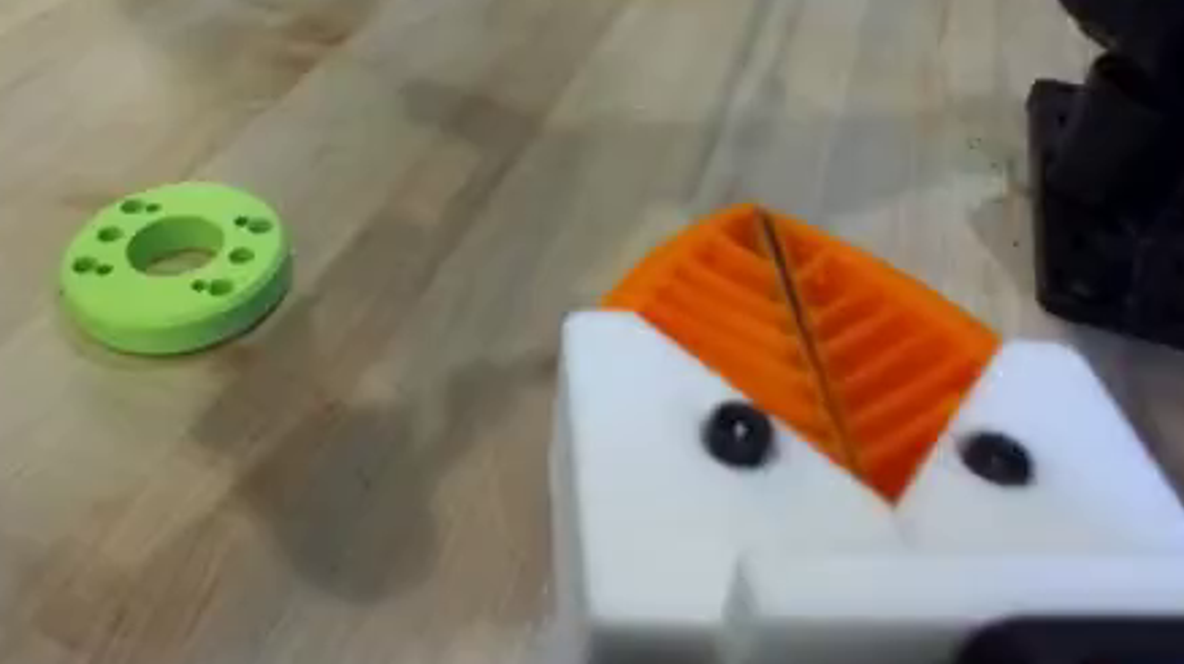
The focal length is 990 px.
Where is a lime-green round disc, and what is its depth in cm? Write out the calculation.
Location: (155, 310)
Opposite edges: (67, 300), (286, 237)
Apparent span = √((286 - 67)² + (300 - 237)²) = 228 px
Physical span ≈ 8.5 cm
Distance = focal length × physical span / apparent span = 990 × 8.5 / 228 = 36.9 cm
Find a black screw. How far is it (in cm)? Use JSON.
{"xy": [998, 459], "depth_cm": 11.0}
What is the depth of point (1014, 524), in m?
0.103
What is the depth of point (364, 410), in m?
0.364
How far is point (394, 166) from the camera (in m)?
0.486
